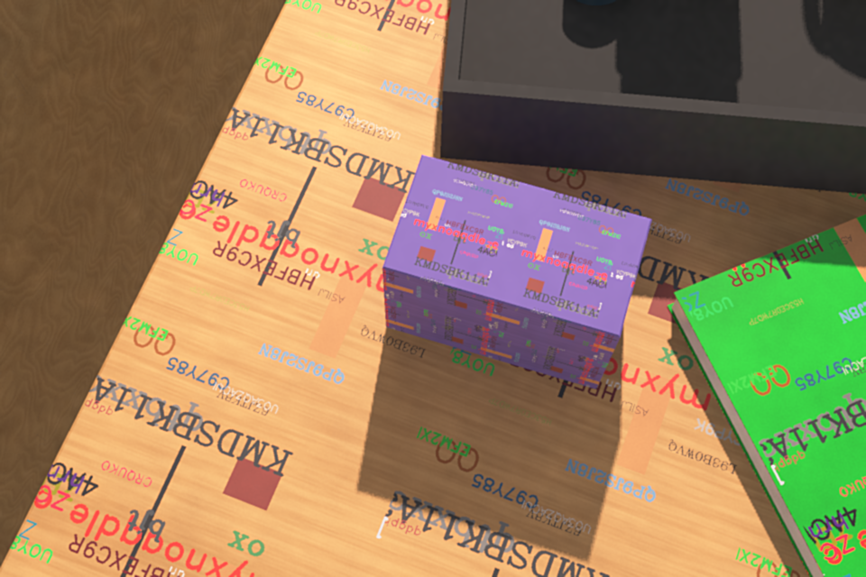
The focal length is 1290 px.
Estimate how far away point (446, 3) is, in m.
0.76
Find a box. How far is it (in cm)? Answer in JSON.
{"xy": [511, 270], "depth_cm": 60.6}
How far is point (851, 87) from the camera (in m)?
0.74
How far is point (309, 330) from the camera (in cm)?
68.4
